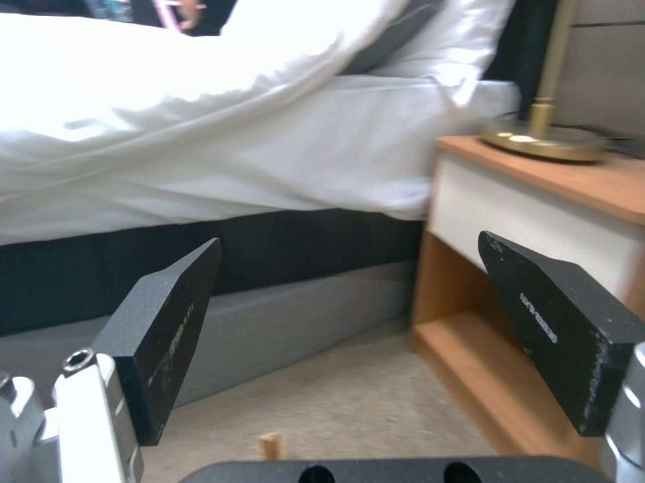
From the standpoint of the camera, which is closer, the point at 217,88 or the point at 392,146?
the point at 217,88

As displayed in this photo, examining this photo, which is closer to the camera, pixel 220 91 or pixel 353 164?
pixel 220 91

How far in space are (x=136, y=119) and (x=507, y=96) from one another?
0.813 metres

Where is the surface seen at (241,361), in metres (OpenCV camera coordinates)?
(-0.201, 0.219, 0.794)

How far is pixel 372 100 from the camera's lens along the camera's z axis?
0.664 m

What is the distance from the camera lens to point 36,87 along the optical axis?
0.425m

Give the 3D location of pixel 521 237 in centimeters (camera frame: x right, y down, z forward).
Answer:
(35.5, -0.5, 58.8)

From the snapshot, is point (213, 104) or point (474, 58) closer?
point (213, 104)

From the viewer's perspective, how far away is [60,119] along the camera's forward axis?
1.401 ft

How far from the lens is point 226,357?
0.767 metres

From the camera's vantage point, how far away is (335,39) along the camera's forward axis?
1.866 ft

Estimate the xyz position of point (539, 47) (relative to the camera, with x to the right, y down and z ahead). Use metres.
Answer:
(0.522, -0.354, 0.788)

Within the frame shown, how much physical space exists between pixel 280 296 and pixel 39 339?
468 mm

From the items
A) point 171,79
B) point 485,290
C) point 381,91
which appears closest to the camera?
point 171,79

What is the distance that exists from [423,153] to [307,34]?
1.155 feet

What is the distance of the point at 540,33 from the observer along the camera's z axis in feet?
2.554

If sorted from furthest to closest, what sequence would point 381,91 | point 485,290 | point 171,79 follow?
point 485,290, point 381,91, point 171,79

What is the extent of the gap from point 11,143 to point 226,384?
54.3 cm

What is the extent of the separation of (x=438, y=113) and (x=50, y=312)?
2.794 ft

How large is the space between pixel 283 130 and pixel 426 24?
0.447 metres

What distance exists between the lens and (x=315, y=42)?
1.797ft

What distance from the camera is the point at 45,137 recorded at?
16.64 inches

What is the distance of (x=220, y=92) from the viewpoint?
491 millimetres
